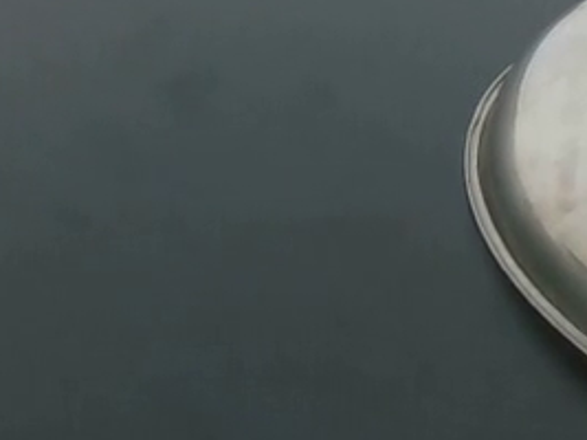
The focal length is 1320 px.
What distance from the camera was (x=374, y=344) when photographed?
1.126ft

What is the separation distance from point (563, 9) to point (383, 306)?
7.10 inches

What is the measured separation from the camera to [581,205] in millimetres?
361

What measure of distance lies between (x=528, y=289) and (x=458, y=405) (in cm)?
4.9

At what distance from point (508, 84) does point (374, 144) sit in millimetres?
46

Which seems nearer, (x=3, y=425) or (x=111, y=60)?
(x=3, y=425)

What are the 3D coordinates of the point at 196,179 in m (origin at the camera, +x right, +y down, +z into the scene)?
(-0.029, -0.012, 0.394)

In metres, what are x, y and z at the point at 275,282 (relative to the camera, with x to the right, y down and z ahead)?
(-0.005, 0.017, 0.360)

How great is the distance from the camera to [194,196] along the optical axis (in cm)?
38.8

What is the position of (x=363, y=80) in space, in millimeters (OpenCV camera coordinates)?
(23, -46, 441)

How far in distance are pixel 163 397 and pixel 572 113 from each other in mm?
148

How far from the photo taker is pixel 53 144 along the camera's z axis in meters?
0.40

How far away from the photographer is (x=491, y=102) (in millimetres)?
432

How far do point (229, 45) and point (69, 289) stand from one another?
134 millimetres

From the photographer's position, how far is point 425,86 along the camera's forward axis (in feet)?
1.45

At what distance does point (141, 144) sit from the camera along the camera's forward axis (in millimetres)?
407

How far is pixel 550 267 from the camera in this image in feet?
1.18

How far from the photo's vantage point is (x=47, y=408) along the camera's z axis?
1.047 feet

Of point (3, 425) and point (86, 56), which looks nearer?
point (3, 425)

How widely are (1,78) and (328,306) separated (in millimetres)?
147
